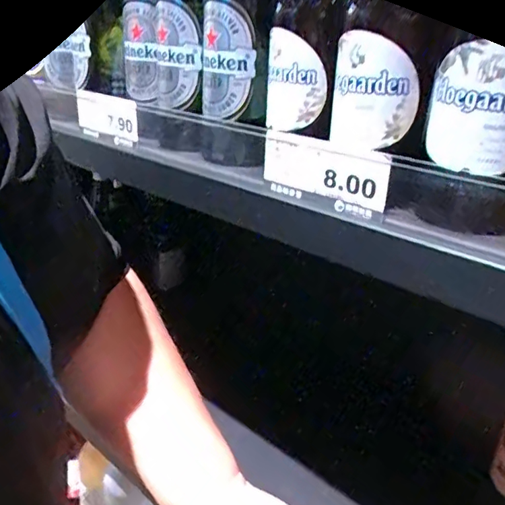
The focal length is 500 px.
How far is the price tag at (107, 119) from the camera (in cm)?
45.0
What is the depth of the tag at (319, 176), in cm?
31.1
